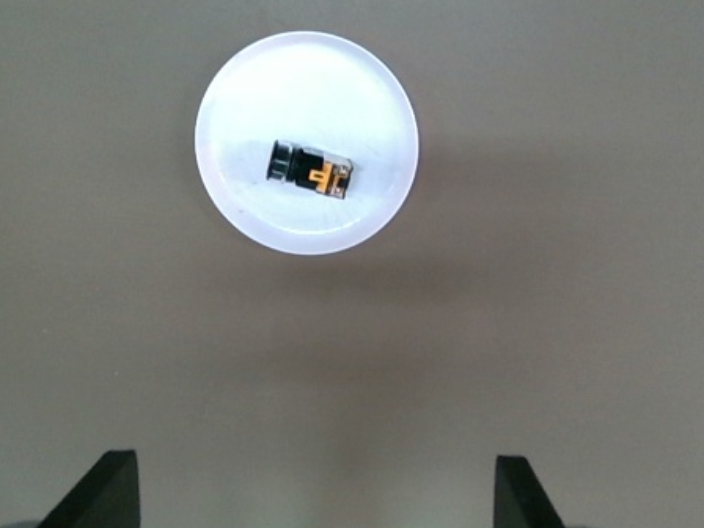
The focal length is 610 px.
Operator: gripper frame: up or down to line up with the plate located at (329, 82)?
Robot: Up.
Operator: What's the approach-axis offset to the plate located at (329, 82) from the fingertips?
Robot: Approx. 36.1 cm.
